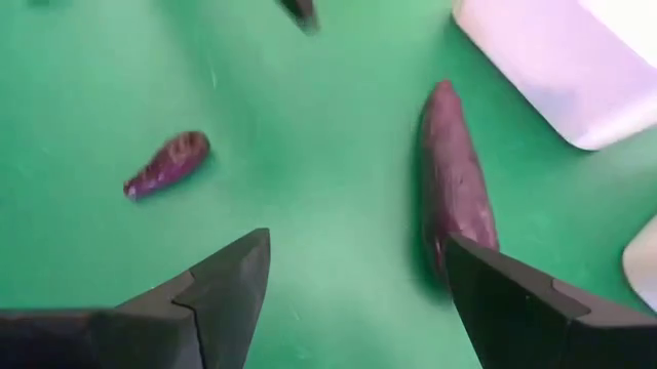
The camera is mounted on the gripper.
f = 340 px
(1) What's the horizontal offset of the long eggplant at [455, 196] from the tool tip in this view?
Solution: My estimate is 0.059 m to the right.
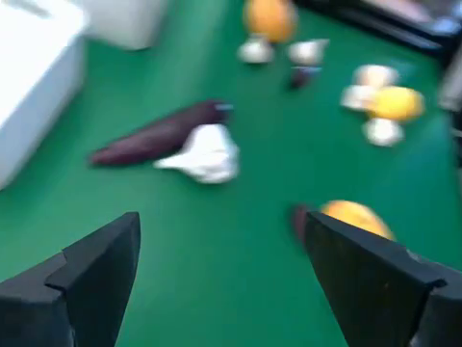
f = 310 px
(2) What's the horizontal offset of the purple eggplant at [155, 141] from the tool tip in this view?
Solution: My estimate is 0.050 m to the left.
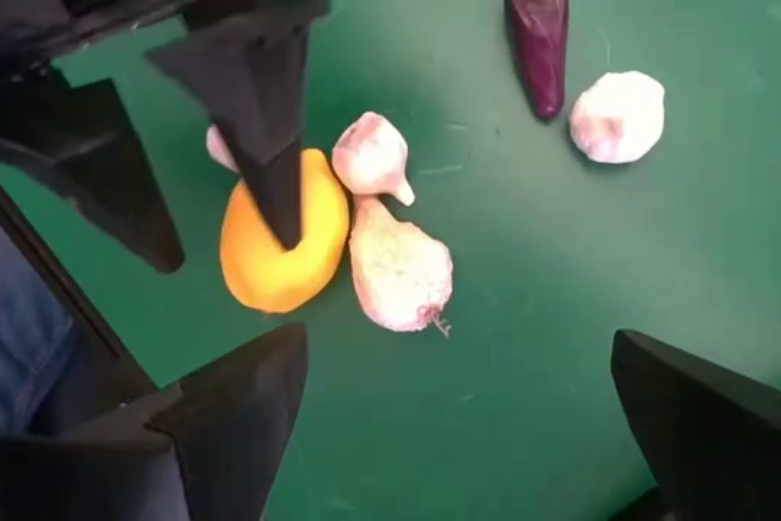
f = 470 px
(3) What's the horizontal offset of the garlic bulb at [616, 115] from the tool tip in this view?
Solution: My estimate is 0.063 m to the right.
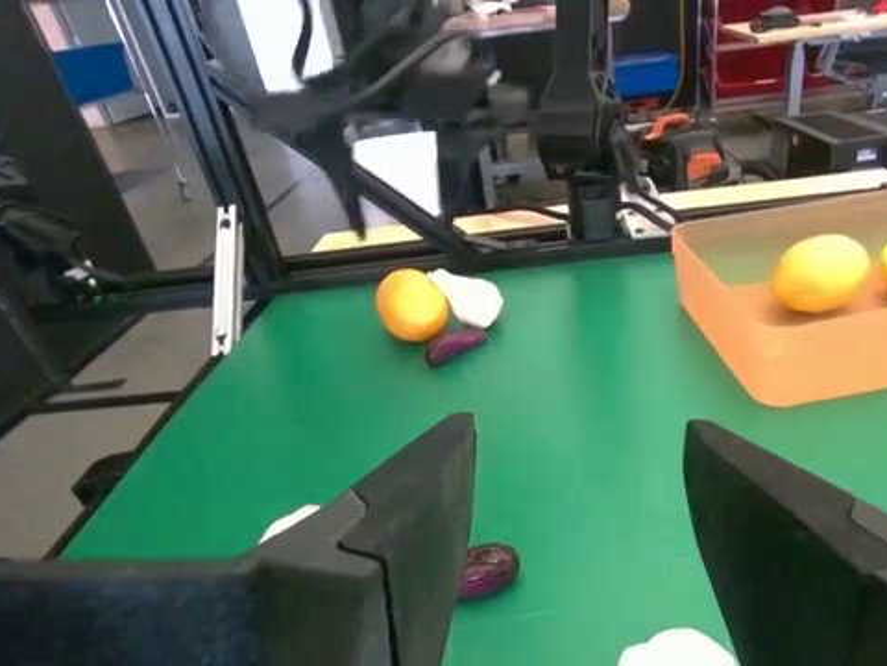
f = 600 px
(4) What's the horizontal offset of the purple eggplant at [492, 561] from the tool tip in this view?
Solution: My estimate is 0.030 m to the left.
